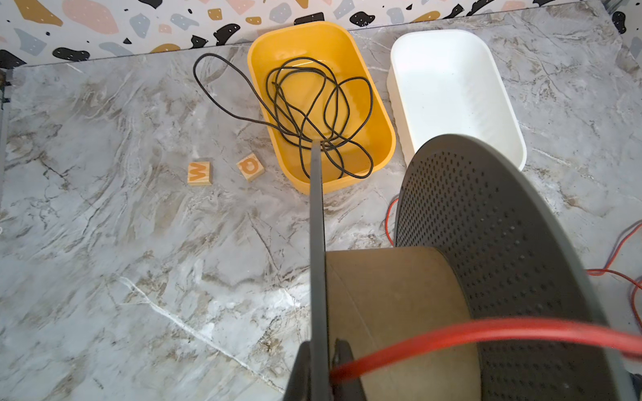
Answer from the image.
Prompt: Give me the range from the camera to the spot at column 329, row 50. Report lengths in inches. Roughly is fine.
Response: approx. 18 inches

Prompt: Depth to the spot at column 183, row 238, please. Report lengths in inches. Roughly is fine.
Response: approx. 15 inches

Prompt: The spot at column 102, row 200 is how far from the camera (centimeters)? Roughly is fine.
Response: approx. 39 centimeters

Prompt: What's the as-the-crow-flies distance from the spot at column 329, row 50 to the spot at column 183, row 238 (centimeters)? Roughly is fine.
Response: approx. 35 centimeters

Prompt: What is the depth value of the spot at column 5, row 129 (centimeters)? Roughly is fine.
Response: approx. 43 centimeters

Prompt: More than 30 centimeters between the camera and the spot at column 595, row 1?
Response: yes

